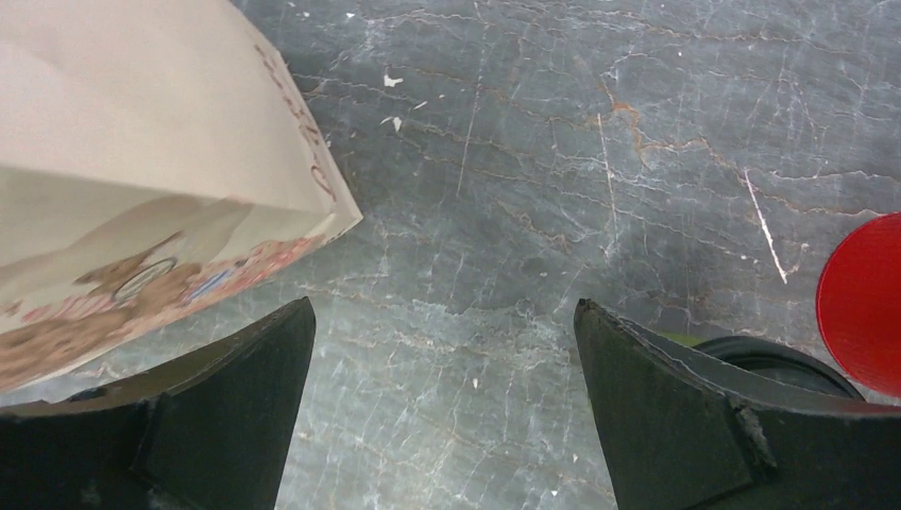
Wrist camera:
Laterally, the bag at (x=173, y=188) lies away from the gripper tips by 6 cm left.
